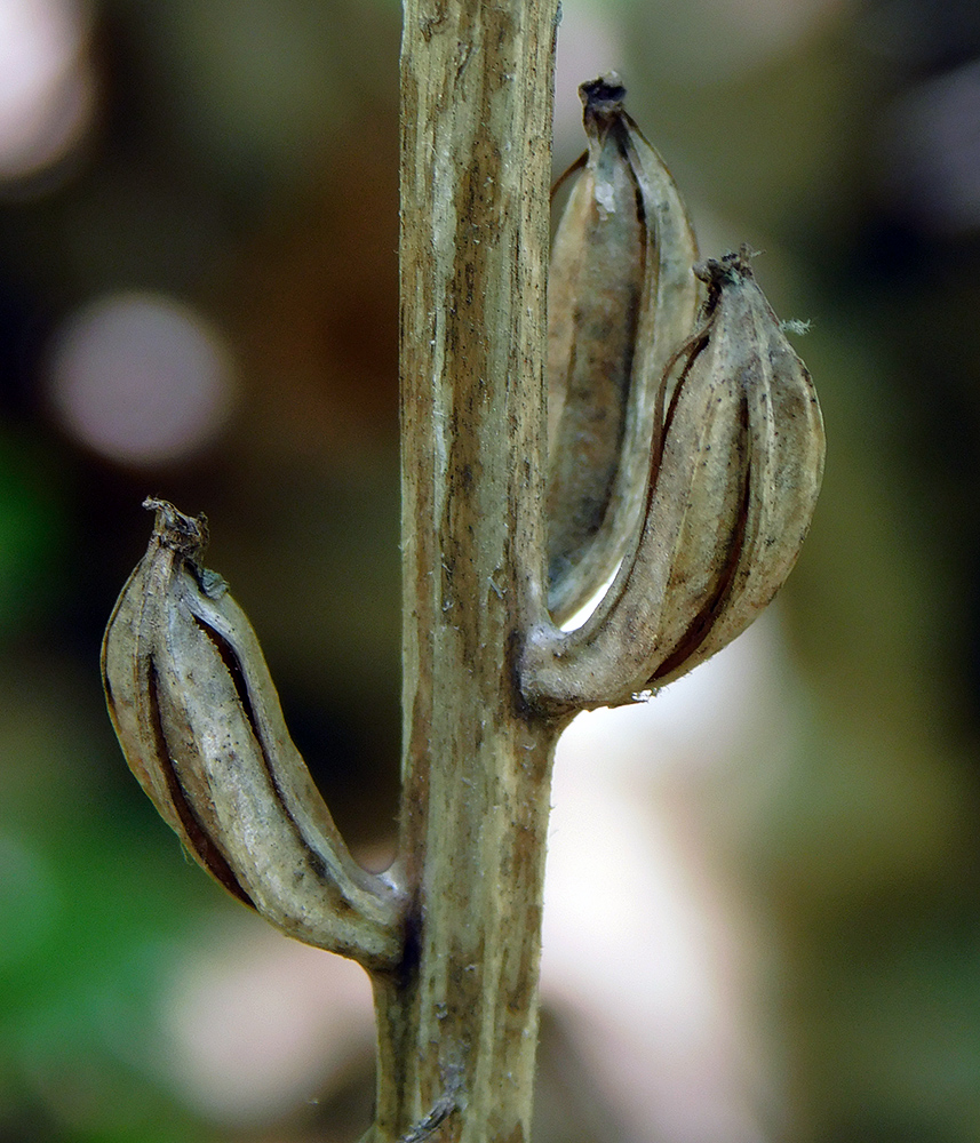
Input: From the camera, how far is the seed capsule at (607, 342), in inches? Return JSON.
Output: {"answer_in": 2.3}
Input: Along the viewing direction, how far away is the spot at pixel (477, 511), in inches? Return JSON.
Output: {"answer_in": 2.1}
Input: Find the depth of the spot at pixel (570, 485). In inches, please. Return JSON.
Output: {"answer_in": 2.3}
Input: Any idea how far the seed capsule at (607, 342) is from the spot at pixel (767, 552), in inches? Return JSON.
Output: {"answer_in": 0.4}
